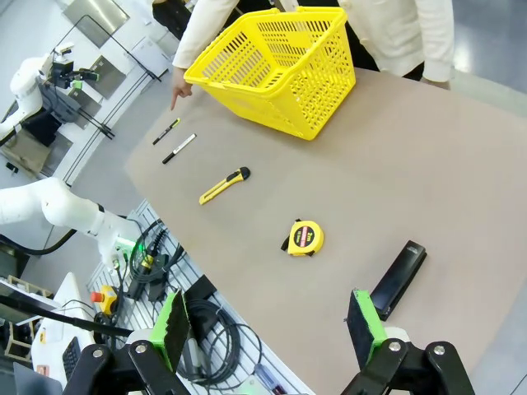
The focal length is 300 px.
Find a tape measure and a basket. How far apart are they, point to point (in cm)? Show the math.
Tape measure: pixel (305, 240), depth ≈ 49.6 cm
Basket: pixel (277, 94), depth ≈ 46.3 cm
Offset in the image plane ≈ 24.5 cm
Depth offset = 49.6 - 46.3 = 3.3 cm
Distance = sqrt(offset in the image plane^2 + depth offset^2) = sqrt(24.5^2 + 3.3^2) = 24.7 cm
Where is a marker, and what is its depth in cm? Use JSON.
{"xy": [191, 137], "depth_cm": 87.3}
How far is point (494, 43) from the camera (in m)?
1.41
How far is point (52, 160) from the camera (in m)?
3.65
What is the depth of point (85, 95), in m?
3.60
